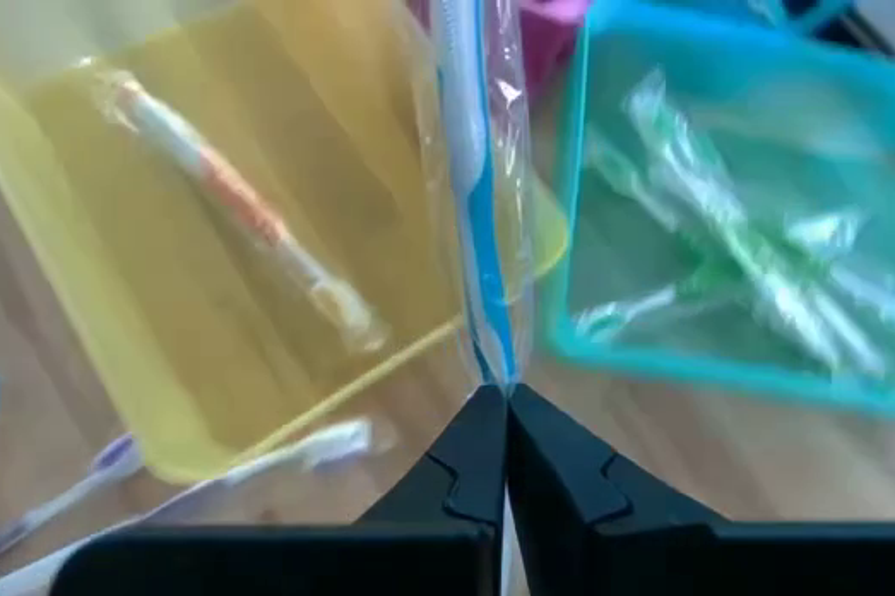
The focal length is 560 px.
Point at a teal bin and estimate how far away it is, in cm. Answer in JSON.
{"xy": [829, 120], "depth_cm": 33.1}
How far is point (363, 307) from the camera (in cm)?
27.4
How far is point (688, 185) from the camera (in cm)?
31.1
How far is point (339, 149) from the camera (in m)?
0.306
